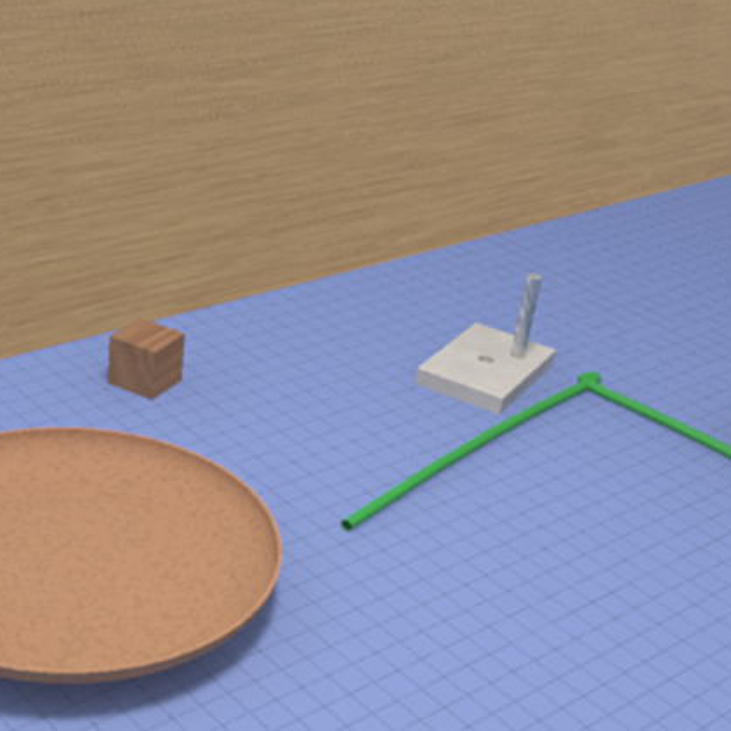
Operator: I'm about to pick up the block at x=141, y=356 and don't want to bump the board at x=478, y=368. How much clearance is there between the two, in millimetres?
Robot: 145
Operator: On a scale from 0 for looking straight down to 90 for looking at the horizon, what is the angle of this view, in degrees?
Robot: 63
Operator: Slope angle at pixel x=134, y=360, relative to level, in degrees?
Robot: 90
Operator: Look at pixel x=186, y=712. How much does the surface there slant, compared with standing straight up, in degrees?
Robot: 90
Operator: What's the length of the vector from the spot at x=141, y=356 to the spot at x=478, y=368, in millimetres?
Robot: 212
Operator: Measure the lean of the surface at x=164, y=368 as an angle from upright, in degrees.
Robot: 0
